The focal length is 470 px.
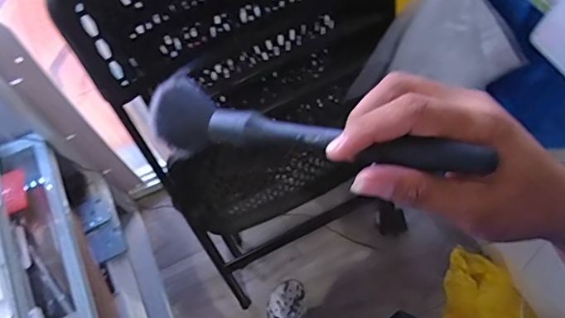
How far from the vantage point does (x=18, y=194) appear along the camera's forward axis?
860mm

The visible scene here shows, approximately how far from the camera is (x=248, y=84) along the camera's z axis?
89.3 cm

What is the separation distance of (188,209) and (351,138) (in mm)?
674

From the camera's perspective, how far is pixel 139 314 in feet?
3.616

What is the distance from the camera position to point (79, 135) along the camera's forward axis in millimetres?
1077

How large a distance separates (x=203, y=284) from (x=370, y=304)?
50.4 cm

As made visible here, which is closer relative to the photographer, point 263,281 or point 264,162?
point 264,162

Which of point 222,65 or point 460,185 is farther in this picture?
point 222,65

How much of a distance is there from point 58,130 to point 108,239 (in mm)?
294

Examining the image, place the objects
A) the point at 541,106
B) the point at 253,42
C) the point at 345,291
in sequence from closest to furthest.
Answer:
1. the point at 541,106
2. the point at 253,42
3. the point at 345,291

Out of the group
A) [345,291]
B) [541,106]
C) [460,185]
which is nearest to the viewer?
[460,185]

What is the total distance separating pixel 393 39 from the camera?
0.732 metres

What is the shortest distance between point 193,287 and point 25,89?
0.767 meters

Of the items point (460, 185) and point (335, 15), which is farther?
point (335, 15)

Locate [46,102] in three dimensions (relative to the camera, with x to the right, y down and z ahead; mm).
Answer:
(-482, -116, 953)

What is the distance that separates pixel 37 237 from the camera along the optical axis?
0.978 metres

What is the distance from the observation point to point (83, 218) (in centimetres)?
114.6

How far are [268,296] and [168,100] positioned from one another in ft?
3.875

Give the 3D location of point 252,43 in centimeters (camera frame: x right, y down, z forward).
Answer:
(-5.7, -21.8, 87.9)

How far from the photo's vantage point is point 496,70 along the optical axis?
708 mm

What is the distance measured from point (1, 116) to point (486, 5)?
2.734ft

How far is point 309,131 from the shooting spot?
0.940ft

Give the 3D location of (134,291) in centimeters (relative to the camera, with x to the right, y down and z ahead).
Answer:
(-36.0, 32.3, 113.3)
